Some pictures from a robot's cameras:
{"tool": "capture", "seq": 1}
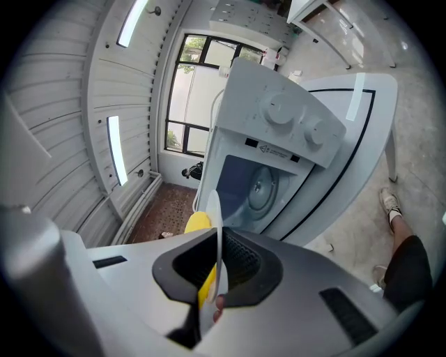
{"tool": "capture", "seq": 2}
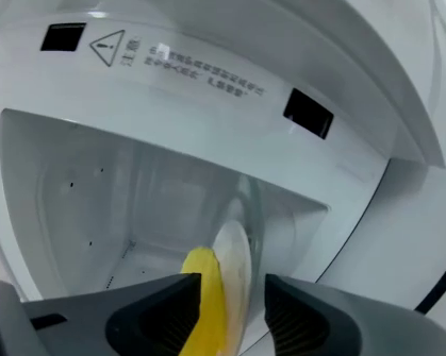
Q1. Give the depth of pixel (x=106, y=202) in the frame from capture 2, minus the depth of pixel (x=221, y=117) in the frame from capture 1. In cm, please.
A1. 14 cm

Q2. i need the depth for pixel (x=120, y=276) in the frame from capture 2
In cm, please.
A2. 28 cm

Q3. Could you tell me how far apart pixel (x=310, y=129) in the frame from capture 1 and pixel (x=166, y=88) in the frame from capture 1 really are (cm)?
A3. 342 cm

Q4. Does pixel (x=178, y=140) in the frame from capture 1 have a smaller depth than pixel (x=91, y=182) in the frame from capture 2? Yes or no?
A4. No

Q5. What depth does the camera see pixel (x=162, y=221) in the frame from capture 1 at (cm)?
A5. 236 cm

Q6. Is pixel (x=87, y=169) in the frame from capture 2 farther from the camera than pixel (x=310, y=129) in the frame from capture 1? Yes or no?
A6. Yes

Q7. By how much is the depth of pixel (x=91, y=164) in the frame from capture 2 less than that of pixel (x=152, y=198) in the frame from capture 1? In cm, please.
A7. 264 cm

